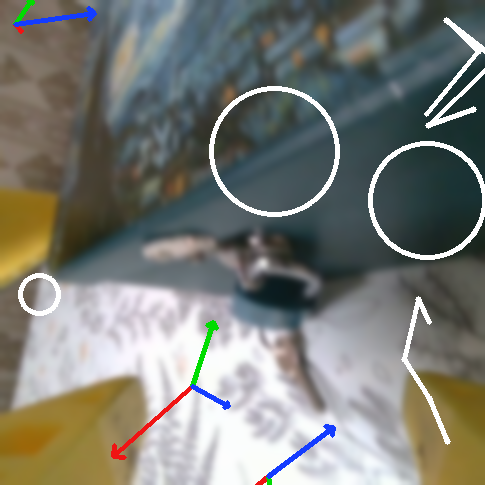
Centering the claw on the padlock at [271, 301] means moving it 0.0 inches to the left and 0.4 inches up.
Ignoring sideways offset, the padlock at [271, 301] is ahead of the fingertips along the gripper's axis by 1.0 inches.
